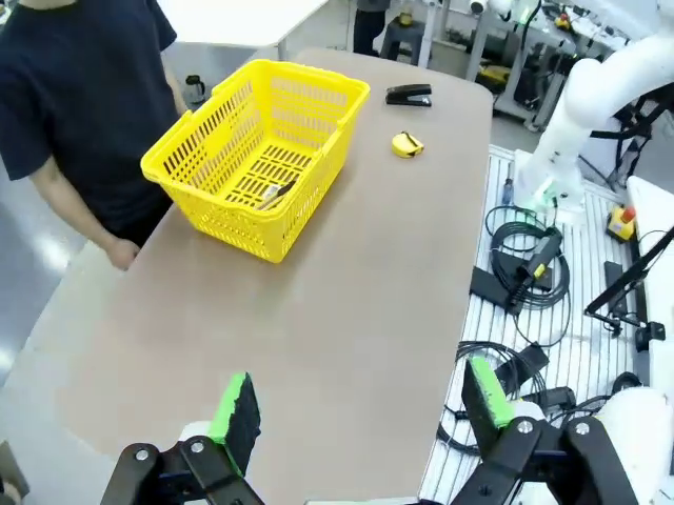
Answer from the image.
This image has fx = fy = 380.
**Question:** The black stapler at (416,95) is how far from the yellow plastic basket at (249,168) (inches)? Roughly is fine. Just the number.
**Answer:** 18

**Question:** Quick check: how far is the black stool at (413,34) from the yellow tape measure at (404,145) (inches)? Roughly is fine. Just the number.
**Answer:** 73

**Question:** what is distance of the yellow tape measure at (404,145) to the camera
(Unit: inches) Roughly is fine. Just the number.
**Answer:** 31

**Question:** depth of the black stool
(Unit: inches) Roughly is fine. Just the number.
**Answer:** 85

